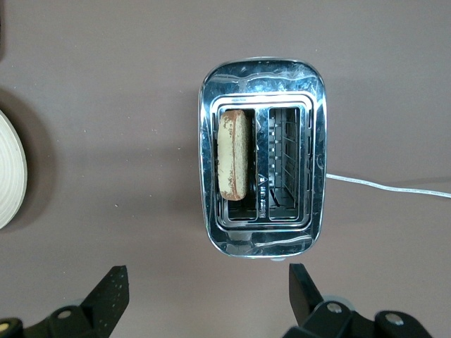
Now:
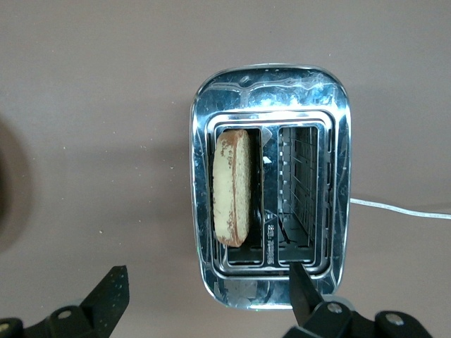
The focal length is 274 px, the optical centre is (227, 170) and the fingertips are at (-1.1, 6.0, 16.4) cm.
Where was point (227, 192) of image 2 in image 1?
[228, 155]
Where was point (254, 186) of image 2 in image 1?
[250, 160]
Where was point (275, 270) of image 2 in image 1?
[266, 225]
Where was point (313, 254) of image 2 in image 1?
[297, 212]
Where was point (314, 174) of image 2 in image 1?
[298, 146]
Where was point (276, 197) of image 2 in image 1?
[267, 164]
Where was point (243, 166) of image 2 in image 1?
[241, 139]
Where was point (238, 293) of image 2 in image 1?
[236, 243]
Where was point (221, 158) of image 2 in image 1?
[224, 130]
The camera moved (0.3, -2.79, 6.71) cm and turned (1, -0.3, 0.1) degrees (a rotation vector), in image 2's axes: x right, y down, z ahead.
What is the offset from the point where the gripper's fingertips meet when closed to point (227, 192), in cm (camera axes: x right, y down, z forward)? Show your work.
Same point in image 1: (228, 155)
Lens distortion: small
Without the rotation = (228, 155) rotated by (-1, 0.3, -0.1) degrees = (229, 160)
Parallax in y = 160 - 192 = -32 px
Pixels from centre = 160 - 170 = -10 px
Depth = (focal length · move down - pixels from centre · move ahead) / parallax = (274 · (-2.79) - (-10) · 6.71) / (-32) = (-764.46 - (-67.1)) / (-32) = -697.36 / (-32) = 21.8 cm
Right of the camera = (x - centre x) · depth / focal length = (227 - 227) · 21.8 / 274 = 0.0 cm
Down from the camera = (y - centre y) · depth / focal length = (192 - 170) · 21.8 / 274 = 1.8 cm
From the fingertips = (right, down, depth) - fingertips = (0.0, 1.8, 21.8) - (-1.1, 6.0, 16.4) = (1.1, -4.2, 5.4) cm
Is that point where the fingertips would close? no
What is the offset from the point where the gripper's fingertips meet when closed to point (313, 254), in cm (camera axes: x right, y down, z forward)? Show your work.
Same point in image 1: (297, 212)
Lens distortion: small
Without the rotation = (297, 212) rotated by (-1, 0.3, -0.1) degrees = (299, 217)
Parallax in y = 217 - 254 = -37 px
Pixels from centre = 217 - 170 = 47 px
Depth = (focal length · move down - pixels from centre · move ahead) / parallax = (274 · (-2.79) - 47 · 6.71) / (-37) = (-764.46 - 315.37) / (-37) = -1079.83 / (-37) = 29.2 cm
Right of the camera ≈ 9.2 cm
Down from the camera ≈ 9.1 cm
From the fingertips = (right, down, depth) - fingertips = (9.2, 9.1, 29.2) - (-1.1, 6.0, 16.4) = (10.3, 3.1, 12.8) cm
Is that point where the fingertips would close? no
